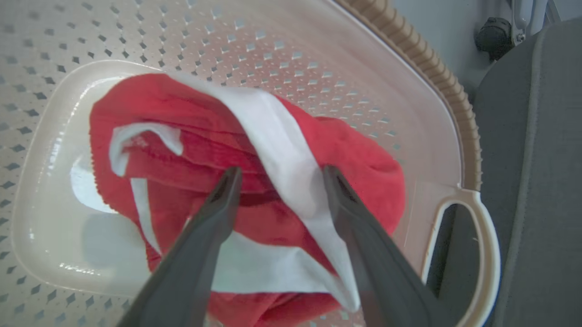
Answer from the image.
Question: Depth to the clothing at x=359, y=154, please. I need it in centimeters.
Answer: roughly 11.4cm

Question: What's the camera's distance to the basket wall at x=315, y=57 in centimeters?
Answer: roughly 13.1cm

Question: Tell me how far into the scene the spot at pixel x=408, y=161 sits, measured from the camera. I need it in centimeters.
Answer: roughly 17.0cm

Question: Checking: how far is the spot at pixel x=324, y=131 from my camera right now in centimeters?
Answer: roughly 11.0cm

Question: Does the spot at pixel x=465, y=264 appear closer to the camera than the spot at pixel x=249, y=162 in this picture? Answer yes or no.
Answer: no

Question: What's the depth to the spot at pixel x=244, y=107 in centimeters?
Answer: roughly 9.3cm

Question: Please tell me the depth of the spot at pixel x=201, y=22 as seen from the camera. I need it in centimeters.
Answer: roughly 11.8cm

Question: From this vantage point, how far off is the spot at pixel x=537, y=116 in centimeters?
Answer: roughly 27.7cm

